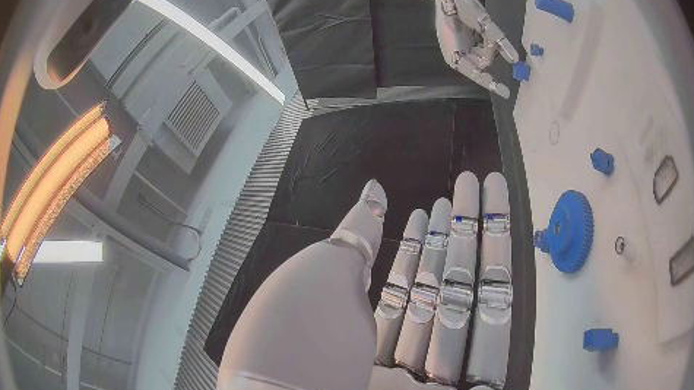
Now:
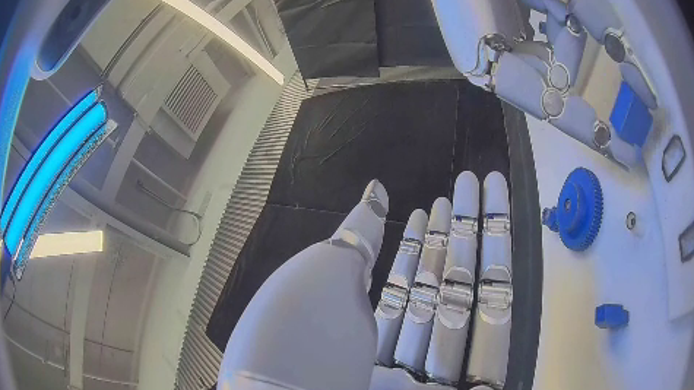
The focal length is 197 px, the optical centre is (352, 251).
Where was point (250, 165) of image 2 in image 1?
[251, 183]
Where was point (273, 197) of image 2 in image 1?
[273, 215]
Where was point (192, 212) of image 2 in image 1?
[192, 227]
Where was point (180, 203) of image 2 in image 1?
[181, 218]
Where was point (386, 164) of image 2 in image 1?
[384, 183]
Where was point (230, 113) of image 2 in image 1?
[231, 130]
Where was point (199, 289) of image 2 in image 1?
[198, 305]
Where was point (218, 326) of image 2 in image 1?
[216, 342]
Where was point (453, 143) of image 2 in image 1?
[450, 162]
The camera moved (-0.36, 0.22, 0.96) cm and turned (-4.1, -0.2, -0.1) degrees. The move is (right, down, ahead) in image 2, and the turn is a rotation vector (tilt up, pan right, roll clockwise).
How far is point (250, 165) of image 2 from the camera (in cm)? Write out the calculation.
In image 1: (251, 183)
Lens distortion: too large to triangulate
Depth by eye ≈ 136.5 cm
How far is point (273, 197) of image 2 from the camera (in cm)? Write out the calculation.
In image 1: (273, 215)
Lens distortion: too large to triangulate
Depth by eye ≈ 109.9 cm
